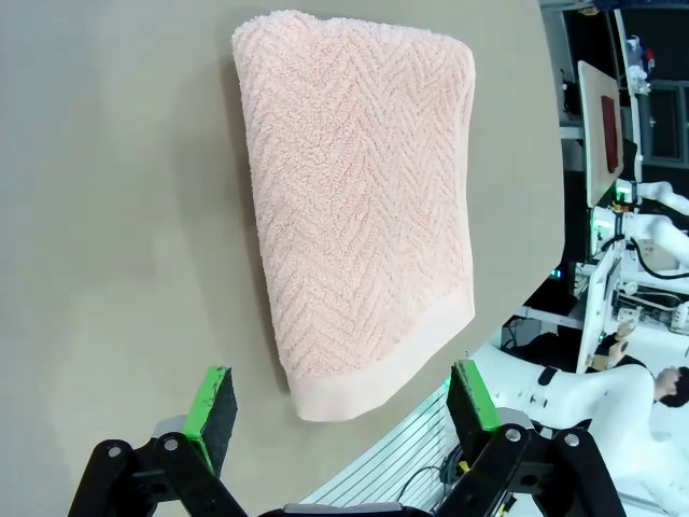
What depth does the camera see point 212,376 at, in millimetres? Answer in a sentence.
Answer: Along the camera's viewing axis, point 212,376 is 137 mm out.
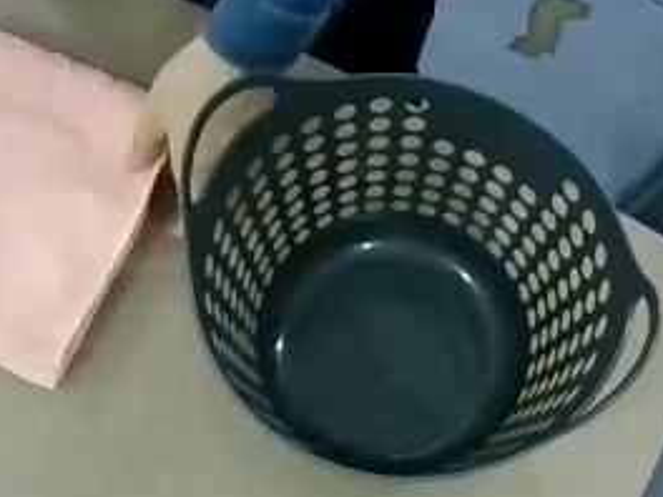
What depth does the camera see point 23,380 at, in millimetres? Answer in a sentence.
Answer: Along the camera's viewing axis, point 23,380 is 680 mm out.
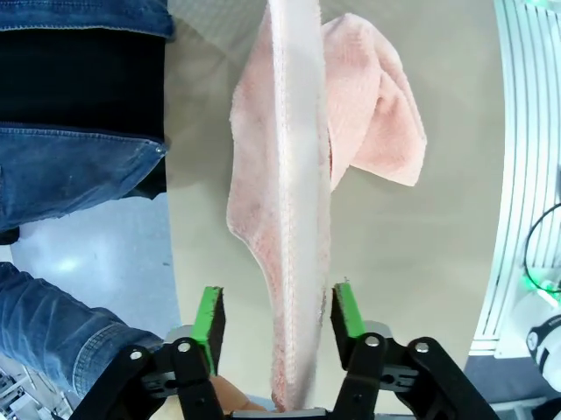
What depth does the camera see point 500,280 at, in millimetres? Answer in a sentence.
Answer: Along the camera's viewing axis, point 500,280 is 577 mm out.
